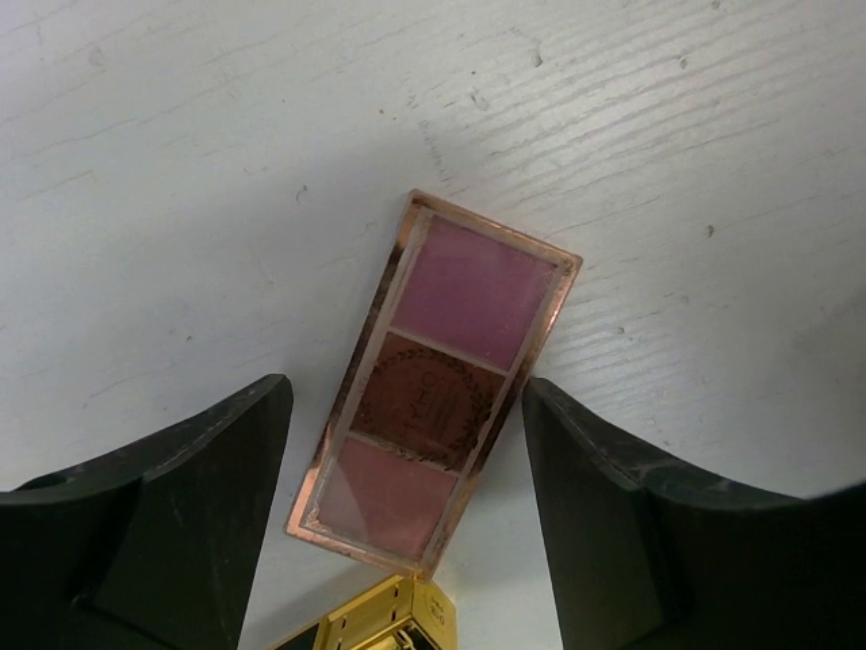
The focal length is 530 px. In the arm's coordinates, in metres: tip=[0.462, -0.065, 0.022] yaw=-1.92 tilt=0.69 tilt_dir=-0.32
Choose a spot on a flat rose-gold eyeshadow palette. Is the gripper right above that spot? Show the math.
Flat rose-gold eyeshadow palette: pixel (440, 381)
Going straight down, the gripper lands at: (403, 389)
Error right in the picture: about 0.011 m
Error up in the picture: about 0.003 m
Picture right, in the arm's axes = (cos(yaw), sin(yaw)) = (cos(-1.92), sin(-1.92)) = (-0.342, -0.940)
Picture up, in the arm's axes = (-sin(yaw), cos(yaw)) = (0.940, -0.342)
Move = error right * picture right + error up * picture up = 0.011 * (-0.342, -0.940) + 0.003 * (0.940, -0.342) = (-0.001, -0.011) m
New position = tip + move = (0.462, -0.065) + (-0.001, -0.011) = (0.461, -0.076) m
Distance to move = sqrt((-0.001)^2 + (-0.011)^2) = 0.011 m
Lined up (within 0.02 m)? 0.011 < 0.02, so yes
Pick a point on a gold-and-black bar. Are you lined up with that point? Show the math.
Gold-and-black bar: pixel (372, 624)
Going straight down, the gripper lands at: (403, 389)
Error right in the picture: about -0.008 m
Error up in the picture: about -0.068 m
Picture right, in the arm's axes = (cos(yaw), sin(yaw)) = (cos(-1.92), sin(-1.92)) = (-0.342, -0.940)
Picture up, in the arm's axes = (-sin(yaw), cos(yaw)) = (0.940, -0.342)
Move = error right * picture right + error up * picture up = -0.008 * (-0.342, -0.940) + (-0.068) * (0.940, -0.342) = (-0.061, 0.031) m
New position = tip + move = (0.462, -0.065) + (-0.061, 0.031) = (0.401, -0.034) m
Distance to move = sqrt((-0.061)^2 + 0.031^2) = 0.068 m
Lined up (within 0.02 m)? 0.068 >= 0.02, so no
